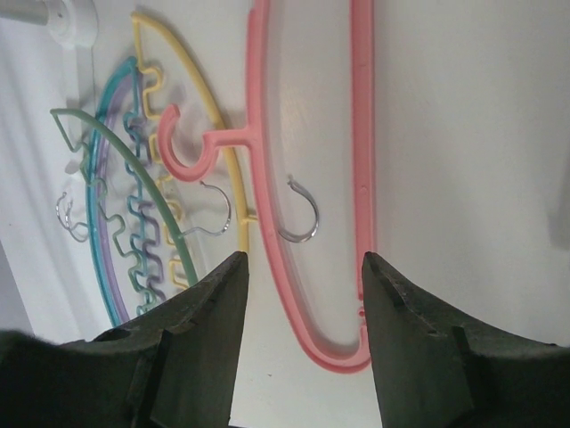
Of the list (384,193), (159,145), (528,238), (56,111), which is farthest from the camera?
(56,111)

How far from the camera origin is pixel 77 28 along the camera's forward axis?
0.433 m

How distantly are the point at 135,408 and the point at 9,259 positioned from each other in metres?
0.852

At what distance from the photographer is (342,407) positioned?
359 mm

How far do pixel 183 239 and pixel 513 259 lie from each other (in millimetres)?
312

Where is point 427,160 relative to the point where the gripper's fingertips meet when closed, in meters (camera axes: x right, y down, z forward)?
(0.092, -0.055, 0.115)

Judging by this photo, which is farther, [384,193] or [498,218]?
[384,193]

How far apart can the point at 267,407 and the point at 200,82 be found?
13.55 inches

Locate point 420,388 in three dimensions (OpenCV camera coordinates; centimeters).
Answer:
(2.6, 3.4, 7.2)

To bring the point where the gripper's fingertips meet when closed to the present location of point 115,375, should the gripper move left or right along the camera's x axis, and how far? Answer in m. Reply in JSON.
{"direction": "left", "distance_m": 0.030}

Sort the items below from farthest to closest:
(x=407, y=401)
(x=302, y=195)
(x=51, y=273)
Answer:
1. (x=51, y=273)
2. (x=302, y=195)
3. (x=407, y=401)

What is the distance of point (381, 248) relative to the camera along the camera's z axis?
0.980 feet

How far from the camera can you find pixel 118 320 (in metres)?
0.549

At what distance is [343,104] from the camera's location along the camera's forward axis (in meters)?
0.292

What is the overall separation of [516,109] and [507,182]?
0.045 metres

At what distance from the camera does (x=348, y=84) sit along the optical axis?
286 millimetres

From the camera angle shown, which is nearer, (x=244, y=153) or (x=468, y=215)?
(x=468, y=215)

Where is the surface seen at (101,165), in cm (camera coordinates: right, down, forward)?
(-22.9, -6.1, 49.4)

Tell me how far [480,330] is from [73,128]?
518mm

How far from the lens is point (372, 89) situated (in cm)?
27.4

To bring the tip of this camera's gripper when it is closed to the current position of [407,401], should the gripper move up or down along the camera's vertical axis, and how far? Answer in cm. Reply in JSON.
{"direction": "down", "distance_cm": 2.4}

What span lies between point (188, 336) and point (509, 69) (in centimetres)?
24.2

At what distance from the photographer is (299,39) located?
0.302 m

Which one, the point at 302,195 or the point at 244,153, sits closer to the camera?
the point at 302,195

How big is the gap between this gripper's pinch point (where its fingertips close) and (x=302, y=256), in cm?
19.8

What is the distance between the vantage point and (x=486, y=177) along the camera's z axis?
9.60 inches

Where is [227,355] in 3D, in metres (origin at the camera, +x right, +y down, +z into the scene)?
(-0.016, 0.041, 0.113)
